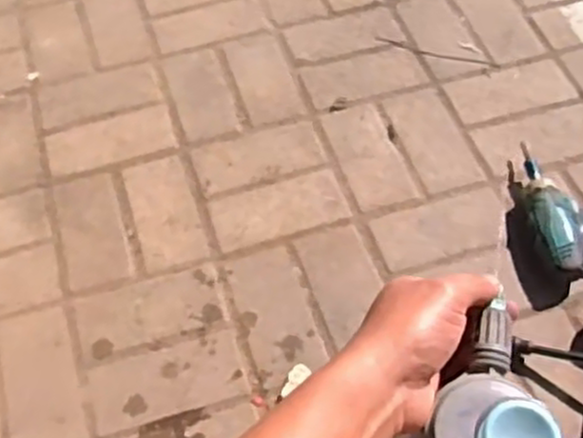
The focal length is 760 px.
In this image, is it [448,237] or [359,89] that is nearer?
[448,237]

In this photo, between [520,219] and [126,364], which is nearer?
[126,364]

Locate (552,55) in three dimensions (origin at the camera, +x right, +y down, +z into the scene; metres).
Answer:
(0.397, -0.249, 1.180)

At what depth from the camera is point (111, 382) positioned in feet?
2.905

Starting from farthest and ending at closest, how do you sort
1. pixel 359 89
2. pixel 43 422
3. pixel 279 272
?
pixel 359 89
pixel 279 272
pixel 43 422

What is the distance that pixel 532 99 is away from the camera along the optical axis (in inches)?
44.69

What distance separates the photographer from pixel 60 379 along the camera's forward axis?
2.967 feet

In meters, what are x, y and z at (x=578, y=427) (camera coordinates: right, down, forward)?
(0.320, 0.233, 0.852)

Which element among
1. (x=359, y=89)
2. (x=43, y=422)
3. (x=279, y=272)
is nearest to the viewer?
(x=43, y=422)

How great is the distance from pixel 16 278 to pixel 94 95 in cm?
32.3

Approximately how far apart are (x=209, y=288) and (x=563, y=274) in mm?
439

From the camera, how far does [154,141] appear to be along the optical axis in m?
1.109

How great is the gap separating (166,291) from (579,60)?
2.354ft

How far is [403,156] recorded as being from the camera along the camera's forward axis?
3.552ft

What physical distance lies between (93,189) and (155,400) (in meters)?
0.327

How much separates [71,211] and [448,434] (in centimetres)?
73.2

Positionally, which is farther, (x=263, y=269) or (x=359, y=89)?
(x=359, y=89)

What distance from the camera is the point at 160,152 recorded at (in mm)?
1100

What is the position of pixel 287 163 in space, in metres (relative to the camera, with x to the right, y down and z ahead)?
(-0.007, -0.078, 1.079)

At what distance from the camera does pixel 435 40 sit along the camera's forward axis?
1202 mm

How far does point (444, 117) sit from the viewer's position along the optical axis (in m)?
1.122

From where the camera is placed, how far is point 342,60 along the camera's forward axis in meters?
1.204

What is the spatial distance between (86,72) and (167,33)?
14.7 centimetres
